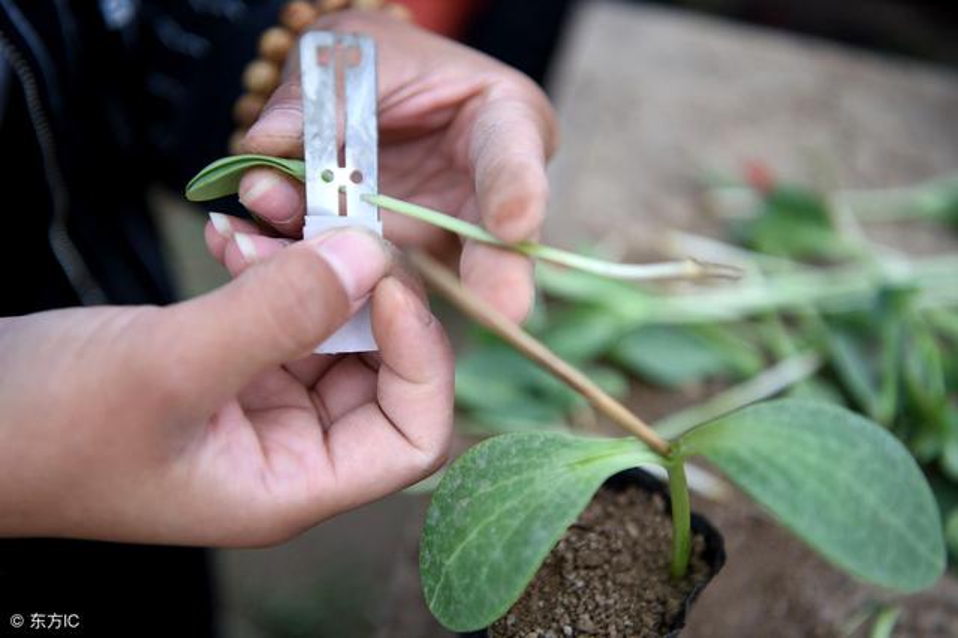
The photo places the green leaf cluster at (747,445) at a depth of 36.3 centimeters.
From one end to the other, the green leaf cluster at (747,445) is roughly 12.0 centimeters.
